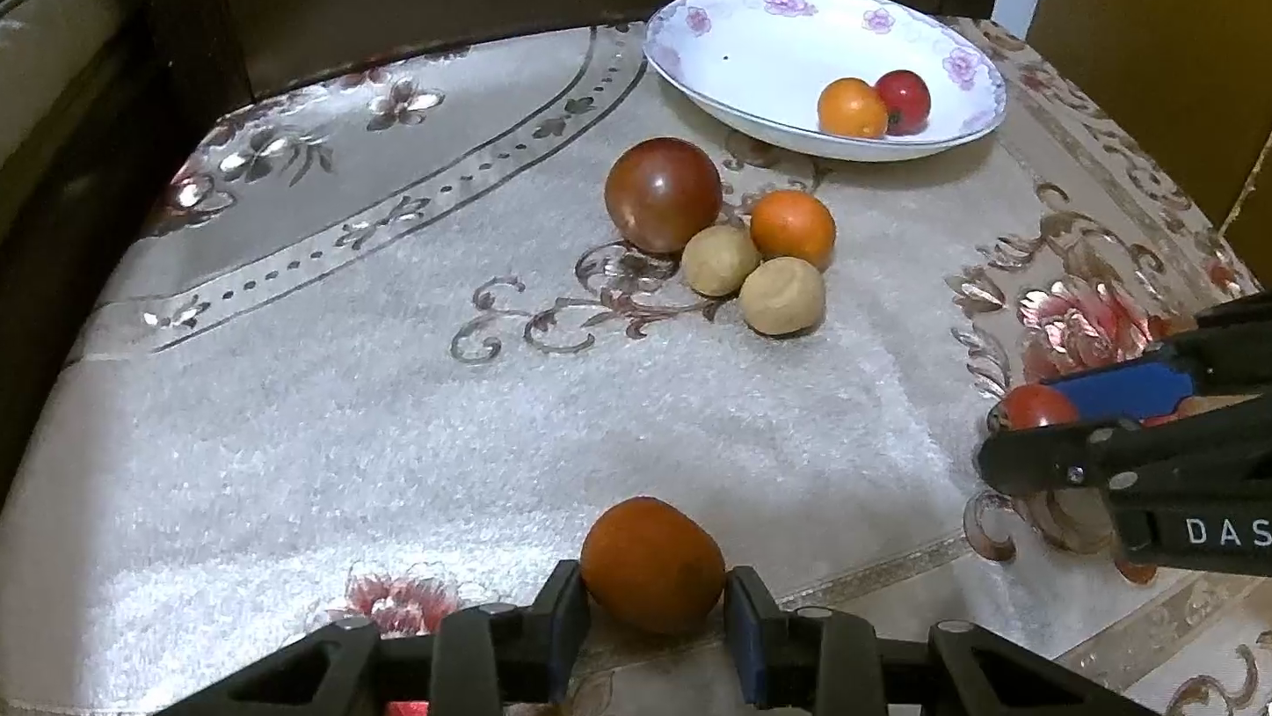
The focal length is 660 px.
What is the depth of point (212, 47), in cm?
26.3
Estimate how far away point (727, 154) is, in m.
0.277
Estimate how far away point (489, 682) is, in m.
0.079
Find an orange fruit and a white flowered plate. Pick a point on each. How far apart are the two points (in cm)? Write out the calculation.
Orange fruit: pixel (791, 222), depth ~ 21.7 cm
White flowered plate: pixel (752, 52), depth ~ 31.7 cm
Difference across the image ~ 13.6 cm
Depth difference = 31.7 - 21.7 = 10.0 cm
Distance = sqrt(difference across the image**2 + depth difference**2) = sqrt(13.6**2 + 10.0**2) = 16.9 cm
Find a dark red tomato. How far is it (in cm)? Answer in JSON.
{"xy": [1030, 405], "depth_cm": 17.4}
